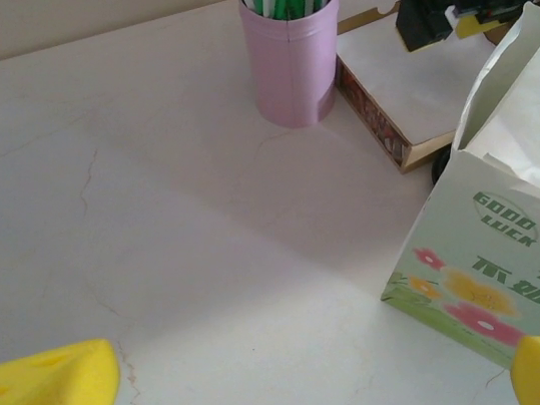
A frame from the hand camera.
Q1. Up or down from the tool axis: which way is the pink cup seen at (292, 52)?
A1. Up.

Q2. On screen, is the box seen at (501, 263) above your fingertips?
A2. Yep.

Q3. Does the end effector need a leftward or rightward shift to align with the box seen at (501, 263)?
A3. Right.

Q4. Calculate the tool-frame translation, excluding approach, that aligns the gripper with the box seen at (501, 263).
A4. 102 millimetres right, 44 millimetres down.

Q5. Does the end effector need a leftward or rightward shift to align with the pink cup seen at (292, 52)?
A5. Left.

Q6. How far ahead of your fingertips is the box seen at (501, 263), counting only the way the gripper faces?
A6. ~110 millimetres.

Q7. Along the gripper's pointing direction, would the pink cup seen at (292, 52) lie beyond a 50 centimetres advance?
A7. Nope.

